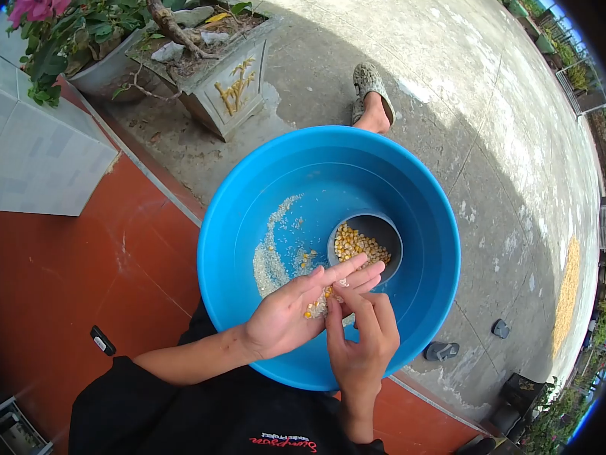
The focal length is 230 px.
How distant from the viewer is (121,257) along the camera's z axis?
1.642 feet

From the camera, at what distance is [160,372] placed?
0.801 feet

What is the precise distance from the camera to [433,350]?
35.42 inches

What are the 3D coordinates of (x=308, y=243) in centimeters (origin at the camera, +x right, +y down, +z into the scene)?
(1.1, 3.0, 43.5)

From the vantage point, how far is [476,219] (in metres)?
0.973

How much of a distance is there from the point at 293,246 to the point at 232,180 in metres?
0.180

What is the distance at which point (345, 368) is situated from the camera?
0.757 feet

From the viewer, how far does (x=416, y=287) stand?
361mm

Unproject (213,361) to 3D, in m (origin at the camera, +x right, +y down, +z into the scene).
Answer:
(-0.115, 0.177, 0.253)

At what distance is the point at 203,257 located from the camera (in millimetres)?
307

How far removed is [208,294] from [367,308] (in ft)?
0.720

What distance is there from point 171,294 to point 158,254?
112 millimetres

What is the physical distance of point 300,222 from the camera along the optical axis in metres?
0.440

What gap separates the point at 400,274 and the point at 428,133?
33.86 inches

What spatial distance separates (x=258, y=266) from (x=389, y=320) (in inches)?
10.64

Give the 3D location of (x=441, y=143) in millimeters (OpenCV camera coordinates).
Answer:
(687, -406, 941)

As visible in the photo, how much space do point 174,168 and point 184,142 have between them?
0.116 metres

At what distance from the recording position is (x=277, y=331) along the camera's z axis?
9.29 inches

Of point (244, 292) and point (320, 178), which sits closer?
point (244, 292)
